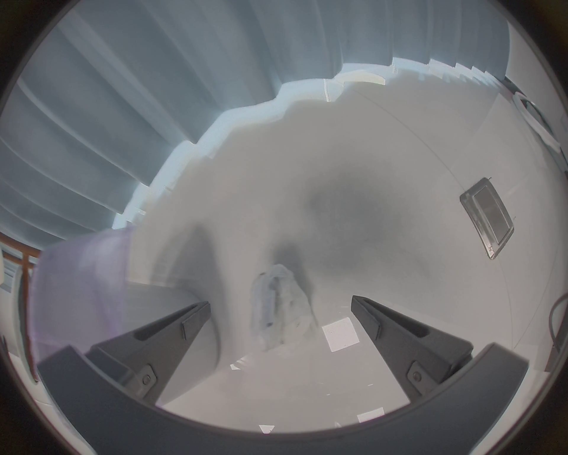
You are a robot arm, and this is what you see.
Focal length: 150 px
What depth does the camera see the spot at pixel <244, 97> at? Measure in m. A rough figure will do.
0.32
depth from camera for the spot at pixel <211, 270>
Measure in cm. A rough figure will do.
25
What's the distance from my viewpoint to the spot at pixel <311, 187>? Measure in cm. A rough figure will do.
23
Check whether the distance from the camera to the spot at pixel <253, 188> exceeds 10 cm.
Yes
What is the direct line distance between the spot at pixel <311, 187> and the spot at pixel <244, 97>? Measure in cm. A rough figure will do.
32
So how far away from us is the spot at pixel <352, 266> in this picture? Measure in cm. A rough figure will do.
18
